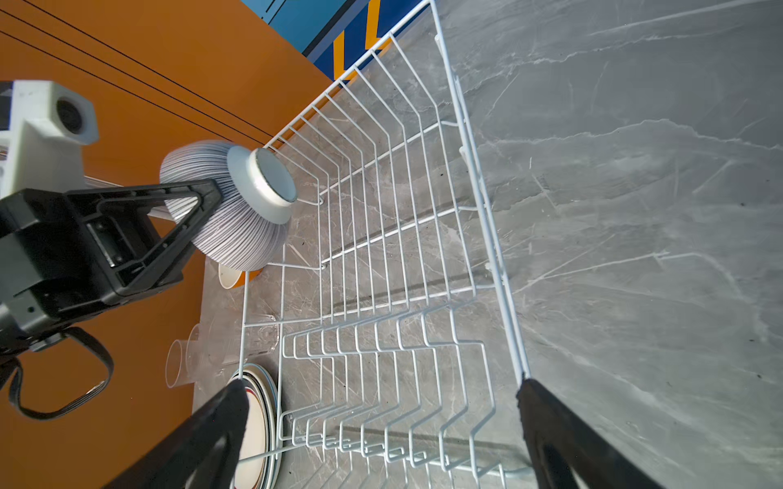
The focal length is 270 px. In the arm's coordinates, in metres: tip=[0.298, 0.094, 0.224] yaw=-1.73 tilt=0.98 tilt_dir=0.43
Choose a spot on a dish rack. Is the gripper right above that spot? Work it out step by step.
Dish rack: at (395, 321)
Where the gripper would land: (524, 350)
Error right in the picture ≈ -0.146 m
Error up in the picture ≈ 0.025 m
Picture right, in the arm's axes = (cos(yaw), sin(yaw)) = (cos(-1.73), sin(-1.73)) = (-0.159, -0.987)
Picture up, in the arm's axes = (-sin(yaw), cos(yaw)) = (0.987, -0.159)
Move = error right × picture right + error up × picture up = -0.146 × (-0.159, -0.987) + 0.025 × (0.987, -0.159) = (0.048, 0.140) m
New position = tip + move = (0.298, 0.094) + (0.048, 0.140) = (0.346, 0.234) m
Distance to move = √(0.048² + 0.140²) = 0.148 m
Lined up (within 0.02 m)? 0.148 ≥ 0.02, so no
